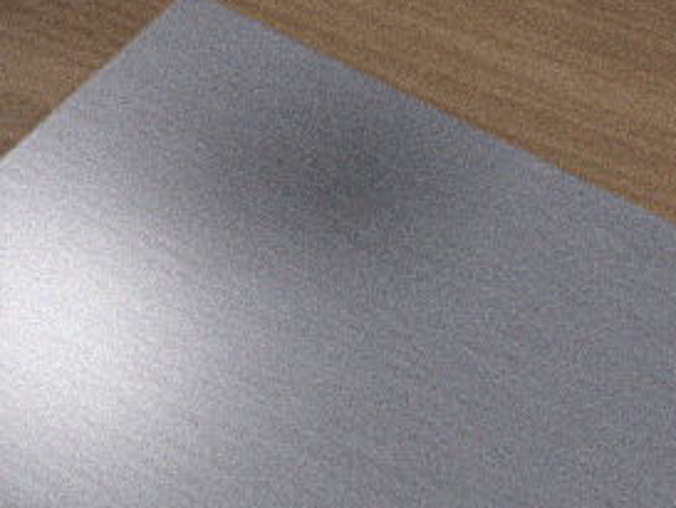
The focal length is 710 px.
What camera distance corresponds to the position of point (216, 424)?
16.3 cm

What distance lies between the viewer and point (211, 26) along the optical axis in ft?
0.76

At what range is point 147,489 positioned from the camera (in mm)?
156

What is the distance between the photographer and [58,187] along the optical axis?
0.20m

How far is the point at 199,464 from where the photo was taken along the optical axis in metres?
0.16
